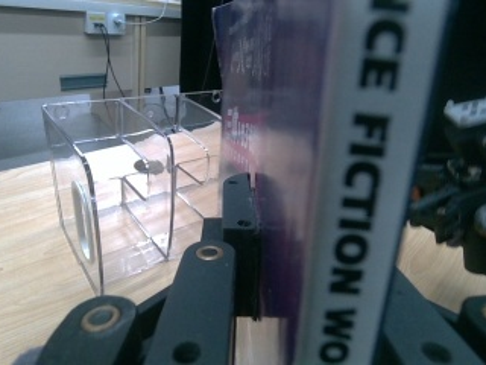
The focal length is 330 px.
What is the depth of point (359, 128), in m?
0.040
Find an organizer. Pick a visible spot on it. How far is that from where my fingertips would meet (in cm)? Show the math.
Where the fingertips would meet: pixel (259, 201), depth ≈ 11.2 cm
Organizer: pixel (154, 148), depth ≈ 33.5 cm
Ahead = object depth − fingertip depth = 33.5 − 11.2 = 22.3 cm
Right of the fingertips ≈ -8.6 cm
Down from the fingertips ≈ -4.1 cm
Distance = √(ahead² + right² + down²) = √(22.3² + (-8.6)² + (-4.1)²) = 24.2 cm
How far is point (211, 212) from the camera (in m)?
0.448
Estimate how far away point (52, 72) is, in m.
1.383
